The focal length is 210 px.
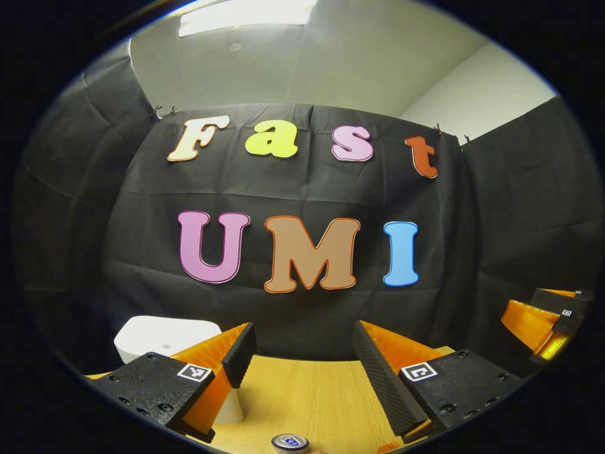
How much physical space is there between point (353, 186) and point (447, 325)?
73.3 centimetres

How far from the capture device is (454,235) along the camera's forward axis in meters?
0.618

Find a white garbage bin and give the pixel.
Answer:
(162, 337)

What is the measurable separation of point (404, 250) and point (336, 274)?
0.268 m

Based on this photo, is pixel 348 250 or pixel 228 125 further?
pixel 228 125

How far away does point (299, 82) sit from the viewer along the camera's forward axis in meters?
1.464

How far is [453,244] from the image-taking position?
0.612 metres

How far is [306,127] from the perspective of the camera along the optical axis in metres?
0.774

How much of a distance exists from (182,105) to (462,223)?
274.4cm

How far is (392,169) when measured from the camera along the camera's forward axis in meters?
0.703

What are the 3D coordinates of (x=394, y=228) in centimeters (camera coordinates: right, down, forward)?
(32.8, 0.6, 66.1)

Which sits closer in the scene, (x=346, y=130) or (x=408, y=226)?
(x=408, y=226)

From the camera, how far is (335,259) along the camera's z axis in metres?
0.663

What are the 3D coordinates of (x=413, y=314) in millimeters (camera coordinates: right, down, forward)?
(422, 378, 606)

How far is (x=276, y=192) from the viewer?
0.710m

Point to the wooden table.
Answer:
[307, 394]

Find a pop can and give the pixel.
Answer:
[290,441]

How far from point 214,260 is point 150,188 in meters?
0.488

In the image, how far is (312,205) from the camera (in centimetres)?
69.6

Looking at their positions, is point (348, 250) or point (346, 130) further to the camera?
point (346, 130)
